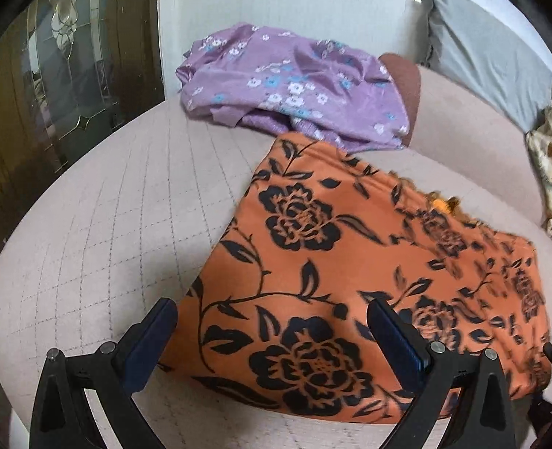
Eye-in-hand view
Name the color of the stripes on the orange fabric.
The orange fabric doesn't have stripes; it has dark flowers and leaves.
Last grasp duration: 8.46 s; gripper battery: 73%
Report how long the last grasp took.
8.46 s
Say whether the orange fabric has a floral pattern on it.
Yes, the orange fabric has a dark floral pattern.
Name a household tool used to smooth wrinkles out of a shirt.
An iron
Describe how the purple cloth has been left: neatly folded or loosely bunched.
Loosely bunched
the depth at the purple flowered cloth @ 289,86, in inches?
12.4
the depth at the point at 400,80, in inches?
15.6
